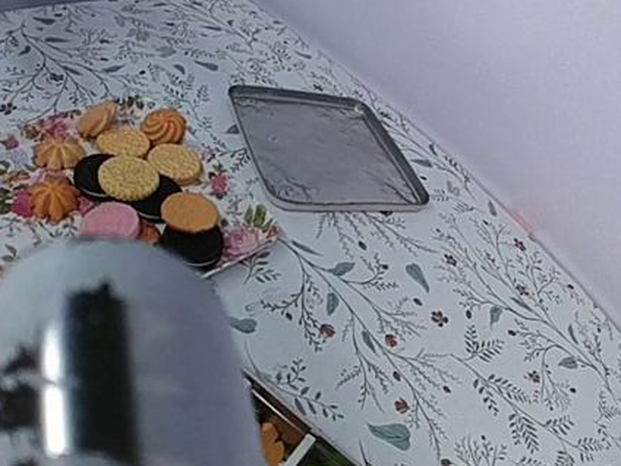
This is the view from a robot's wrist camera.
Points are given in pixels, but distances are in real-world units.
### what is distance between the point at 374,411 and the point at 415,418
About 3.3 centimeters.

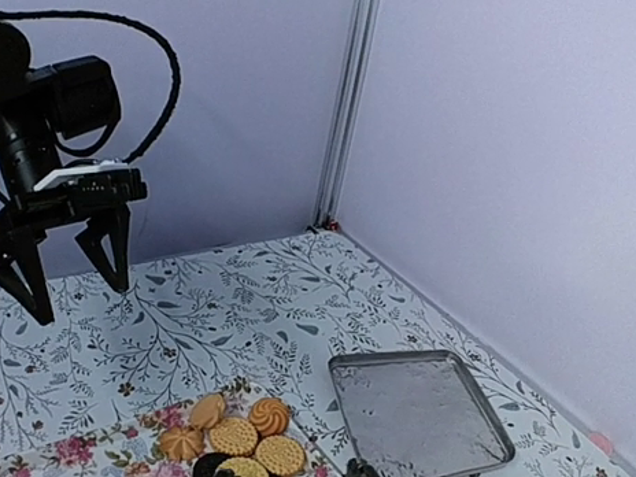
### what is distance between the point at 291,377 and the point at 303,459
About 12.4 centimeters.

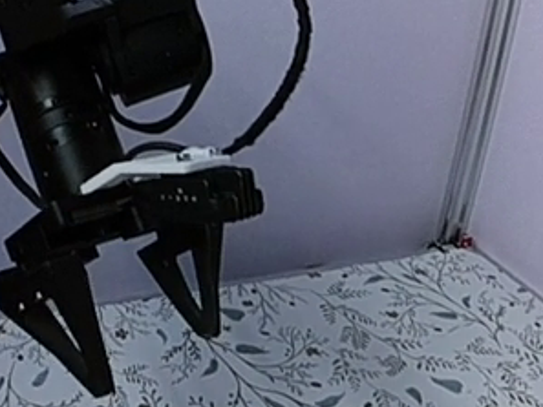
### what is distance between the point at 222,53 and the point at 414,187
About 33.2 centimeters.

